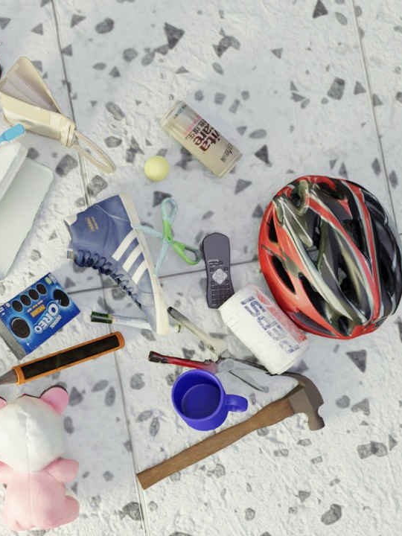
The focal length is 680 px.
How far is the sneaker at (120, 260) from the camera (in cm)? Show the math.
Edge pixels: (113, 195), (158, 334)
Physical size across the view ≈ 22.6 cm
Size in pixels = √((158 − 113)² + (334 − 195)²) = 146 px
Distance from the camera = focal length × physical size / size in pixels = 680 × 22.6 / 146 = 105.3 cm
